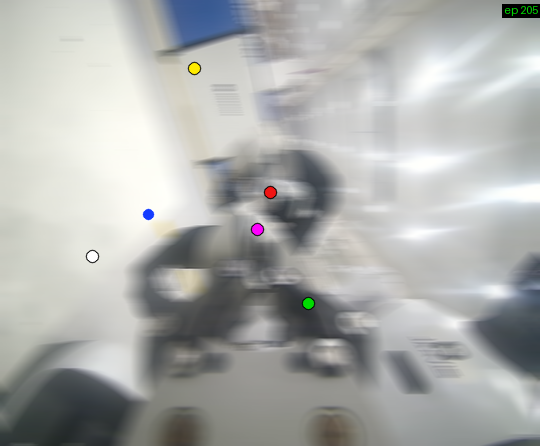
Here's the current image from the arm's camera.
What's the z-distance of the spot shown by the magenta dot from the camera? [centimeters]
12.6 cm.
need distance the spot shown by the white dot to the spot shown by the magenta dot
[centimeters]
33.3 cm.
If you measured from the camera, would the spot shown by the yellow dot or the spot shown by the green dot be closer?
The spot shown by the green dot.
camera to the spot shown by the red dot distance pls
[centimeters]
14.5 cm.
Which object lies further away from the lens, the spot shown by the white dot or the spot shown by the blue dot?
The spot shown by the blue dot.
